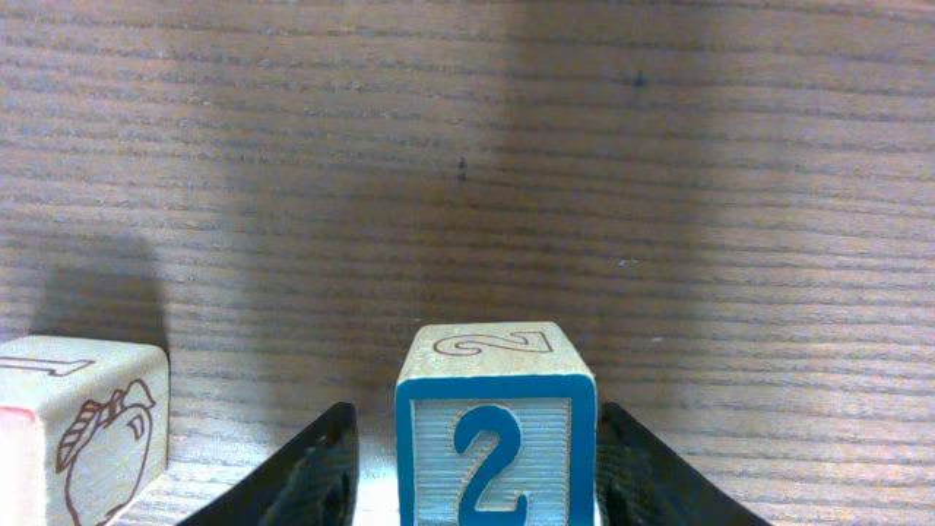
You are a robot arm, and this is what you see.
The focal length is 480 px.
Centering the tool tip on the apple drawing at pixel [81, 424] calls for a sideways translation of 6.2 cm left.
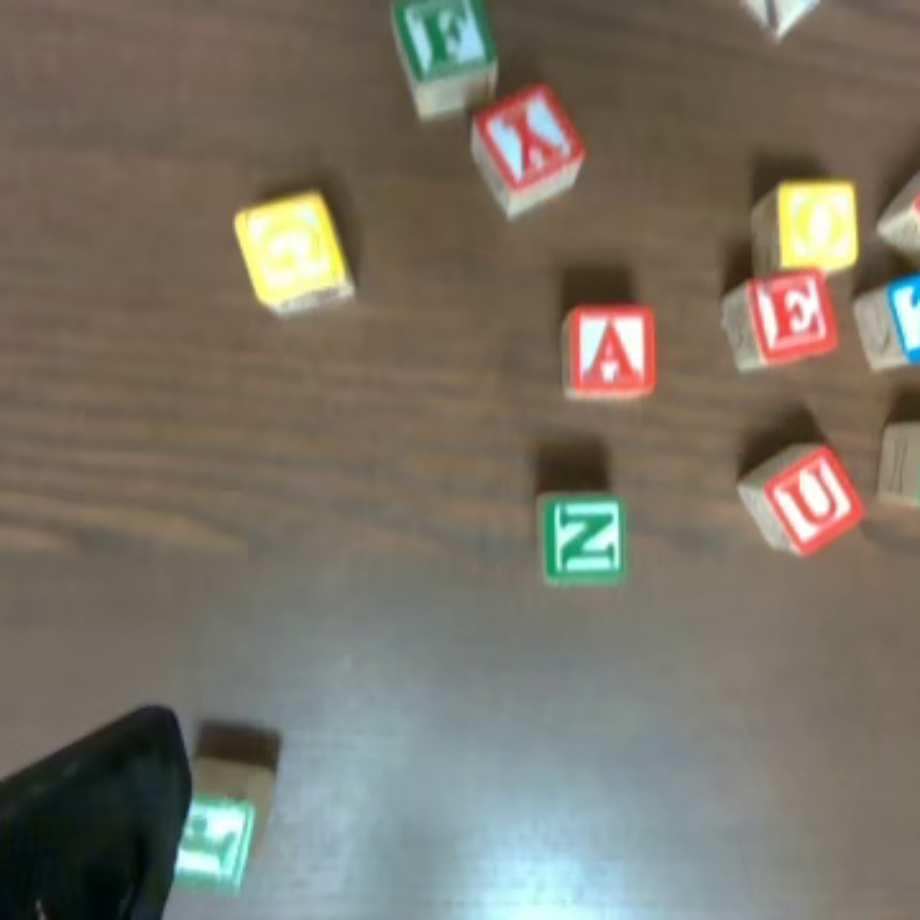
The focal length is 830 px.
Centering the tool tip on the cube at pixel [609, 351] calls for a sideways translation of 1.0 cm right.
